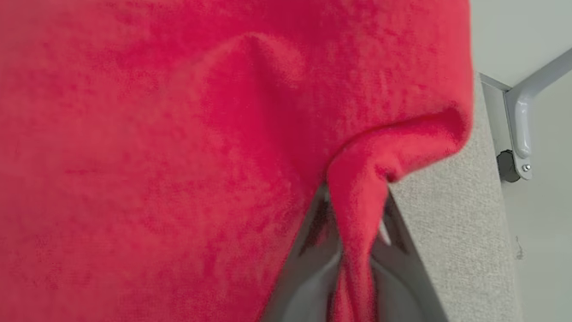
The camera sees the surface at (422, 122) at a depth of 0.09 meters.
In camera coordinates, the surface at (443, 171) has a depth of 0.23 meters.
The estimated depth of the surface at (447, 141) from the camera is 0.09 meters.
